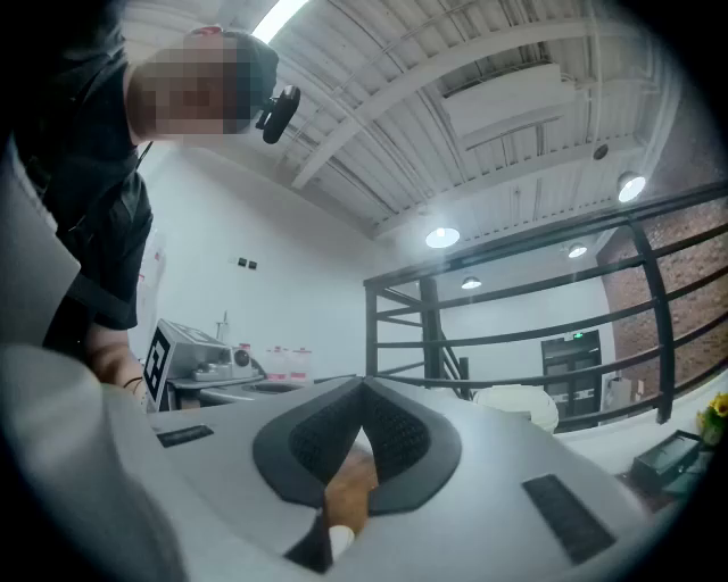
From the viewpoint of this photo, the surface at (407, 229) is 12.4 ft away.
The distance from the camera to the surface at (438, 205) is 9.7 ft.
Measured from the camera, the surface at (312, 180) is 9.0 ft away.
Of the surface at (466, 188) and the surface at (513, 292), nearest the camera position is the surface at (513, 292).
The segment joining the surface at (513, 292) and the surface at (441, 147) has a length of 8.8 ft.
